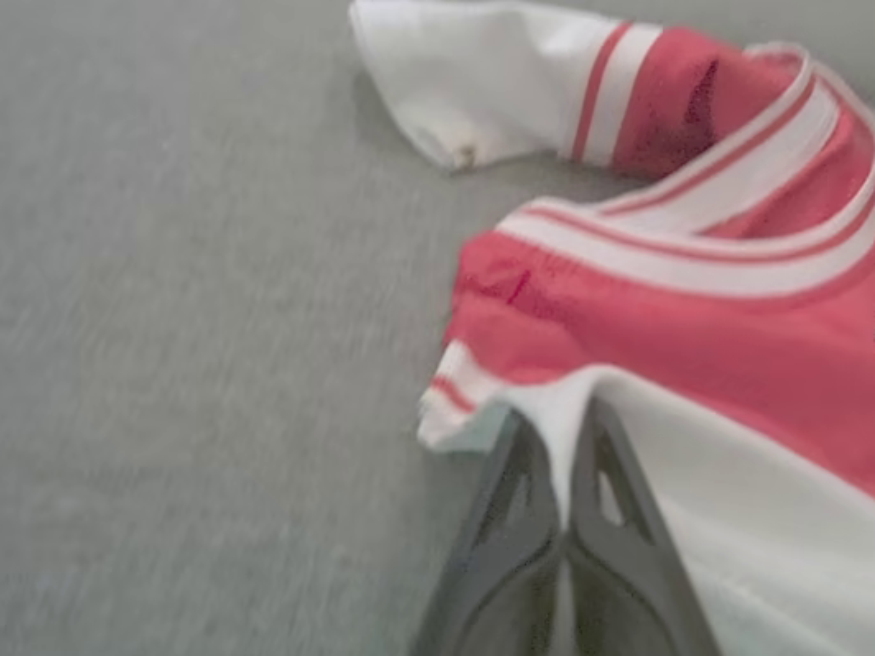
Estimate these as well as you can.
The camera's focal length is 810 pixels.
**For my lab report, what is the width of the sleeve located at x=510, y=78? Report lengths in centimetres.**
4.4 centimetres

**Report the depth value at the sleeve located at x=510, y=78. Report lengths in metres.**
0.240 metres

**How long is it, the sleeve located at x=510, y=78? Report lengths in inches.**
4.8 inches

